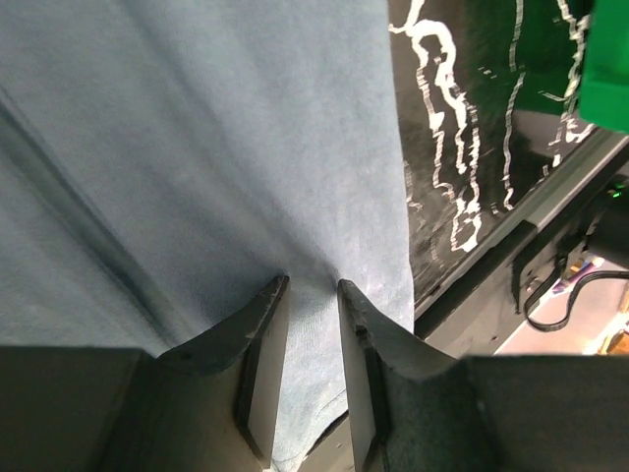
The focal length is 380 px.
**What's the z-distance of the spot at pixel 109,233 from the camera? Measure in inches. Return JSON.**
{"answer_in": 4.1}

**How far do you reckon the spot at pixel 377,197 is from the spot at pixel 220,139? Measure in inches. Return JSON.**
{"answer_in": 2.9}

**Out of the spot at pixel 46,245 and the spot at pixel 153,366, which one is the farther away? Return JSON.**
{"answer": "spot at pixel 46,245"}

